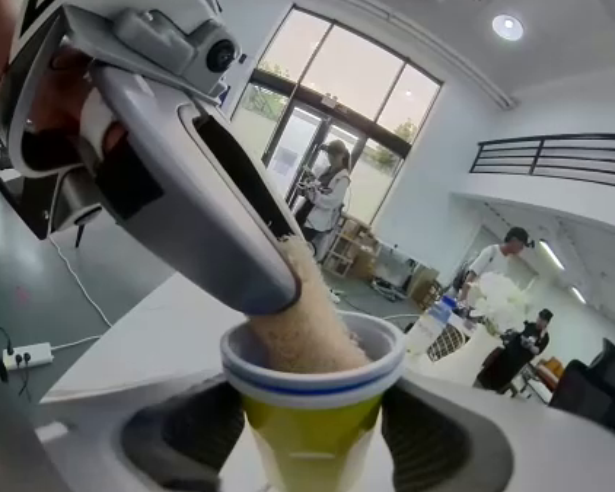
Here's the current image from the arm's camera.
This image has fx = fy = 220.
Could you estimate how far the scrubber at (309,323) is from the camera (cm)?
8 centimeters
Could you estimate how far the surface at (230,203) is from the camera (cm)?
6 centimeters
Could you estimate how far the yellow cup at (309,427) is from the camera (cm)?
6 centimeters
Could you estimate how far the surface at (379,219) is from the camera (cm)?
422 centimeters
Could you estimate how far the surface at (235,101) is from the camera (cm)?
382 centimeters
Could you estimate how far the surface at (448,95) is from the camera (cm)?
353 centimeters
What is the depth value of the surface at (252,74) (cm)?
381 centimeters
